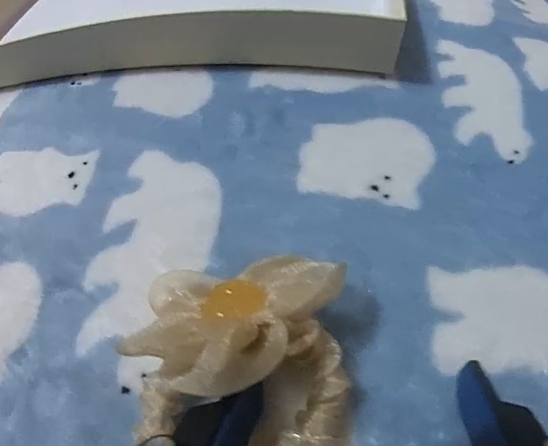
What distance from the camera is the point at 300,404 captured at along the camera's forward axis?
0.375 ft

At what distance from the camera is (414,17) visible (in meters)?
0.230

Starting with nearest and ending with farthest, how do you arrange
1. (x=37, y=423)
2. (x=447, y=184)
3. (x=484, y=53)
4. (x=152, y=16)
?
1. (x=37, y=423)
2. (x=447, y=184)
3. (x=152, y=16)
4. (x=484, y=53)

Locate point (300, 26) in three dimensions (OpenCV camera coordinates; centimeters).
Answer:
(0.9, -9.3, 17.7)

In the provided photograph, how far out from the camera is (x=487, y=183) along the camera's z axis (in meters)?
0.156

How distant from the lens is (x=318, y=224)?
15.0cm

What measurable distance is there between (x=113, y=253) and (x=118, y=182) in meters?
0.035

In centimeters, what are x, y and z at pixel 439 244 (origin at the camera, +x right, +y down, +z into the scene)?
(6.1, 0.8, 14.2)

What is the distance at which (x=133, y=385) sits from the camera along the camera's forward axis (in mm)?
121

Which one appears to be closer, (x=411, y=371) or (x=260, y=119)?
(x=411, y=371)

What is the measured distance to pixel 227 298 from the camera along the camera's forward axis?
0.363 feet

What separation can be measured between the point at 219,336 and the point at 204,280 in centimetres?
3.8

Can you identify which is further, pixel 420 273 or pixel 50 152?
pixel 50 152

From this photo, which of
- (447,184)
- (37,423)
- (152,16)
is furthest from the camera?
(152,16)

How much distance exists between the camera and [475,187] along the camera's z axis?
0.155 metres

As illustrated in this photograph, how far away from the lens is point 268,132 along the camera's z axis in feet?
0.579

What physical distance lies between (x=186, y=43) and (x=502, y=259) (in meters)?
0.179

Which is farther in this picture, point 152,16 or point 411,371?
point 152,16

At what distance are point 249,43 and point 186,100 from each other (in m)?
0.041

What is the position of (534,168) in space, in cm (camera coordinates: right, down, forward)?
(11.8, -2.8, 15.8)

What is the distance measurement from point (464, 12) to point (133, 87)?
220 mm

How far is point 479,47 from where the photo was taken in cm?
21.0
